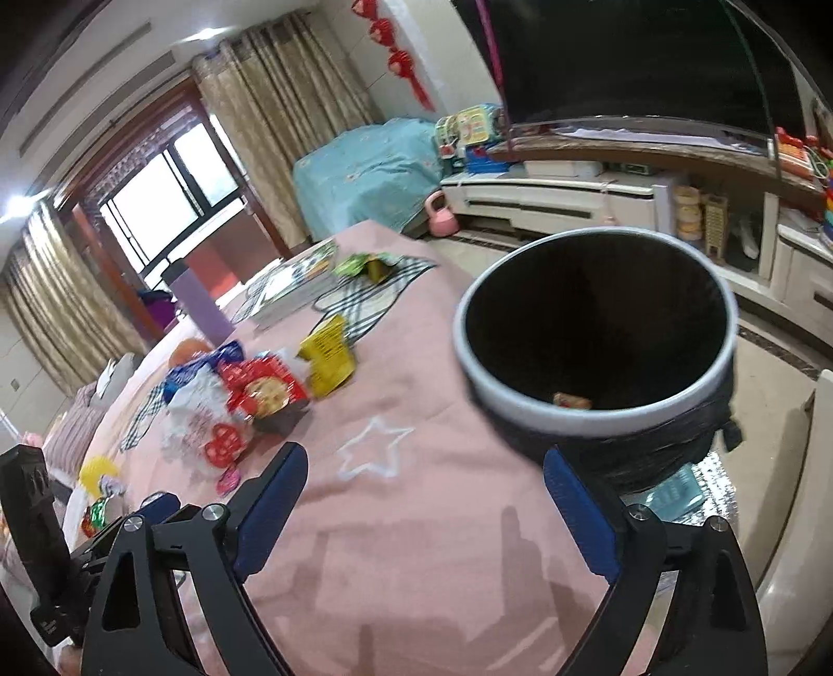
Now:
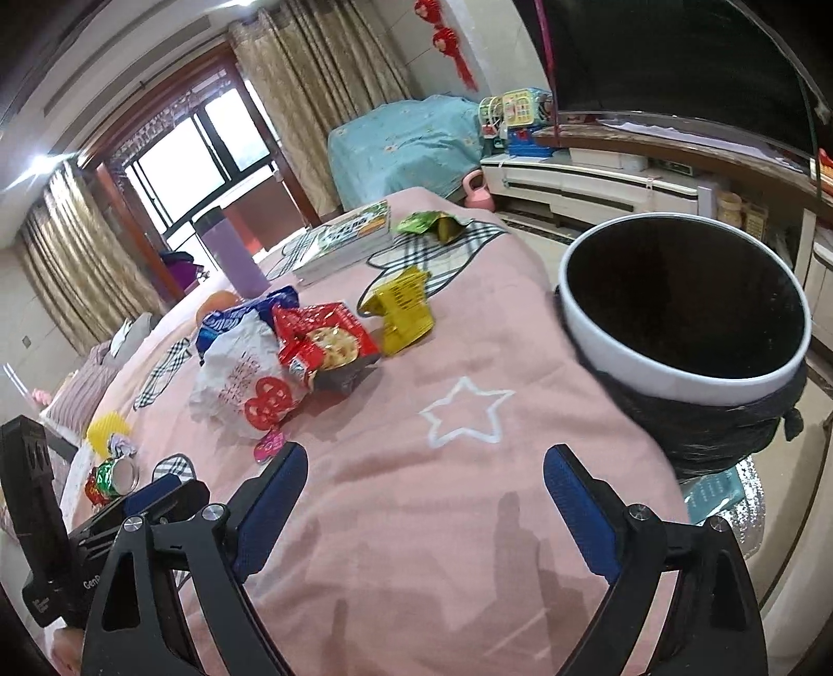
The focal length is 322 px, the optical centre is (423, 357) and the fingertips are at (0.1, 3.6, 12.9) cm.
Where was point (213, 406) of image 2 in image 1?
[179, 450]
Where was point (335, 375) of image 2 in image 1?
[275, 419]
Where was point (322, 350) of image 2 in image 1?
[258, 400]
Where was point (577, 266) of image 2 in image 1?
[485, 301]
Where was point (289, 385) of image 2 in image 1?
[238, 430]
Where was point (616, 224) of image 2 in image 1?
[530, 250]
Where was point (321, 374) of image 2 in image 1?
[259, 420]
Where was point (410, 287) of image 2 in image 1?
[330, 337]
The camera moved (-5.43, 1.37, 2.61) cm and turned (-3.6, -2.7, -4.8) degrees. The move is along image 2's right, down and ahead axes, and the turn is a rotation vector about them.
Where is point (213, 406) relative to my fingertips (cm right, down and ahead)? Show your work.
Match in image 1: (179, 450)
Lens distortion: too large to triangulate
Depth by eye: about 22.1 cm
Right of the camera: about -17.2 cm
Down from the camera: about 4.1 cm
From the fingertips = (right, down, depth) - fingertips = (-17.2, 4.1, 22.1) - (0.1, 3.6, 12.9) = (-17.3, 0.5, 9.2) cm
If I closed now, would that point be between the fingertips? no
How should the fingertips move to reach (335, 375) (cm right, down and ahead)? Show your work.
Match in image 1: (275, 419)
Lens distortion: too large to triangulate
Depth by eye: about 23.4 cm
Right of the camera: about -6.6 cm
Down from the camera: about 1.3 cm
From the fingertips = (right, down, depth) - fingertips = (-6.6, 1.3, 23.4) - (0.1, 3.6, 12.9) = (-6.7, -2.3, 10.5) cm
If I closed now, would that point be between the fingertips? no
